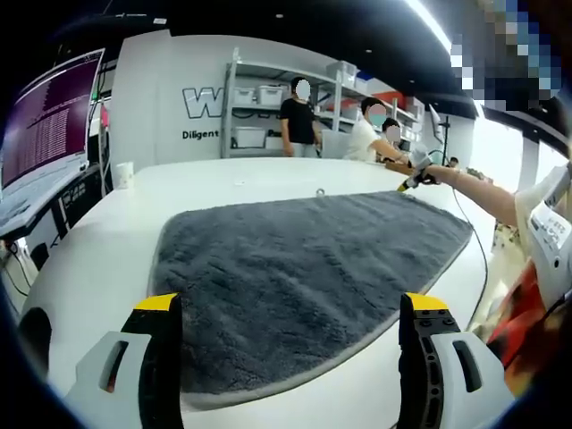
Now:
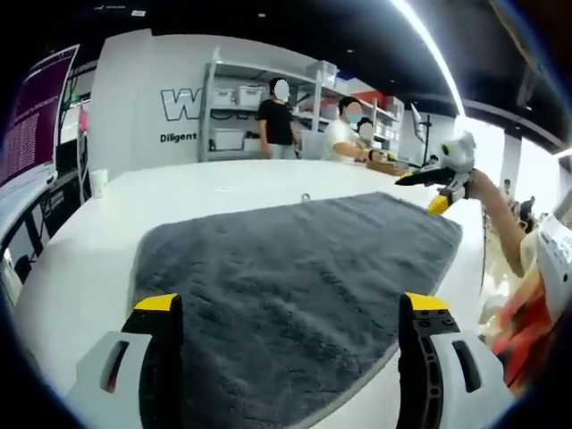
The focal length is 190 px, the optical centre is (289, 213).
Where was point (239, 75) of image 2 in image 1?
[260, 75]
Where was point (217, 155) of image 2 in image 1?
[239, 152]
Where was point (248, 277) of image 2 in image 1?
[259, 255]
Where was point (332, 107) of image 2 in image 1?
[353, 107]
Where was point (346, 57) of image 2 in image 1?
[365, 57]
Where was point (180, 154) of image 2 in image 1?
[202, 150]
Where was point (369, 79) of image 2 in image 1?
[389, 80]
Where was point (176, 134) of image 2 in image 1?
[198, 131]
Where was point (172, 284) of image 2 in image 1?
[191, 258]
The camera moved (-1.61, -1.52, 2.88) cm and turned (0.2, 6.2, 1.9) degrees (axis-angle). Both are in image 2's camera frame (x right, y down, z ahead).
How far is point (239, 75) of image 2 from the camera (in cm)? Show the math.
Match in image 1: (260, 75)
Lens distortion: too large to triangulate
Estimated depth: about 206.1 cm
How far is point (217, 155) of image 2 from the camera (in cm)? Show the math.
Match in image 1: (239, 152)
Lens distortion: too large to triangulate
Estimated depth: about 216.4 cm
